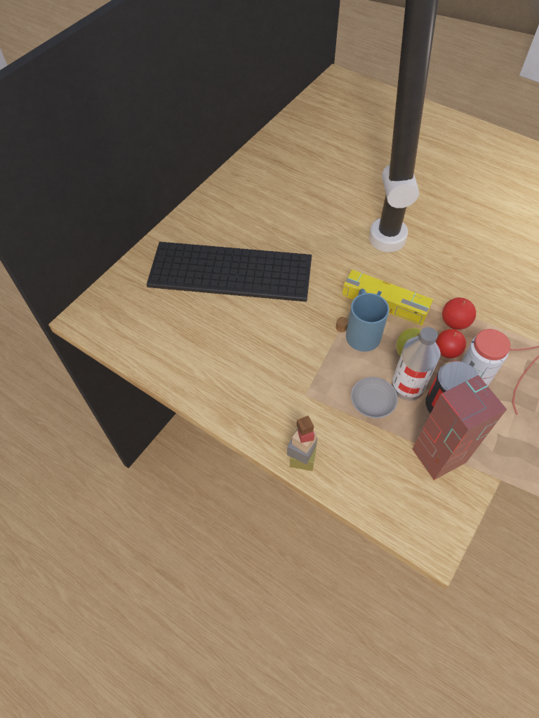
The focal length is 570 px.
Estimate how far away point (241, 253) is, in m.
1.31
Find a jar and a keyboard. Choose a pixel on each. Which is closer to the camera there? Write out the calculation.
Jar: pixel (488, 353), depth ≈ 104.1 cm
Keyboard: pixel (231, 271), depth ≈ 128.3 cm
Depths: 104.1 < 128.3
Answer: jar
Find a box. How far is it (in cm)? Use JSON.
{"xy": [457, 426], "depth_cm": 87.9}
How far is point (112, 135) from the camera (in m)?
1.12
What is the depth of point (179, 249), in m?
1.32
